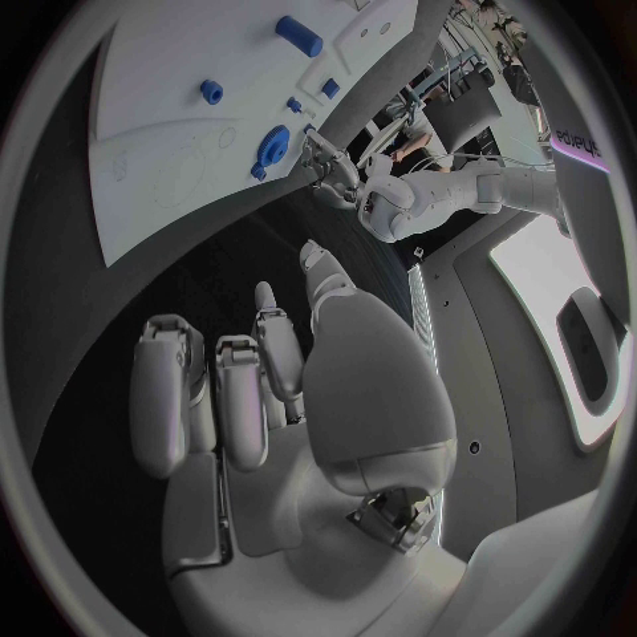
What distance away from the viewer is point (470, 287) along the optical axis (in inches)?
66.02

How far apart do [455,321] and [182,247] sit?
2270 millimetres

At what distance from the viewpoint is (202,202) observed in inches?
7.54

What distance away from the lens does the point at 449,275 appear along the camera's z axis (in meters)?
2.043

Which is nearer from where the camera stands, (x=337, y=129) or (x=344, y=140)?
(x=337, y=129)

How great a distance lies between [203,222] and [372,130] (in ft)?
5.785

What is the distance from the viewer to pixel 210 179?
0.567ft

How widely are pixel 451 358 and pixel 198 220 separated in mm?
2026

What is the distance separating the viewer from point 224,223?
312 mm

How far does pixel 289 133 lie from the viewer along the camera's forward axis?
23.8 cm

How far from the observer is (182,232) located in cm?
21.1

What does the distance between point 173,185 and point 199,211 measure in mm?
99

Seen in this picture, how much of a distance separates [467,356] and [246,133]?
2006 millimetres

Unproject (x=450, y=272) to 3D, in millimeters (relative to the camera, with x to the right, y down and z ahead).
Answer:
(1909, -510, 2039)

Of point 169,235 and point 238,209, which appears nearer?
point 169,235

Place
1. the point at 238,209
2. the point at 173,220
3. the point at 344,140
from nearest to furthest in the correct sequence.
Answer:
1. the point at 173,220
2. the point at 238,209
3. the point at 344,140

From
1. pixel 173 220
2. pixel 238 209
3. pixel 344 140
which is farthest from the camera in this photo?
pixel 344 140

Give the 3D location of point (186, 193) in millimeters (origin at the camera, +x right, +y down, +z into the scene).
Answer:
(-143, -113, 151)

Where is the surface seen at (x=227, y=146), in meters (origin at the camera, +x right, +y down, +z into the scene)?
(-0.099, -0.158, 0.154)

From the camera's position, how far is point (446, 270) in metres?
2.123

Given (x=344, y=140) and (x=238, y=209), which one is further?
(x=344, y=140)

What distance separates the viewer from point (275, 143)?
210mm

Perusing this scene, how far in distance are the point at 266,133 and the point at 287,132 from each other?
37 mm
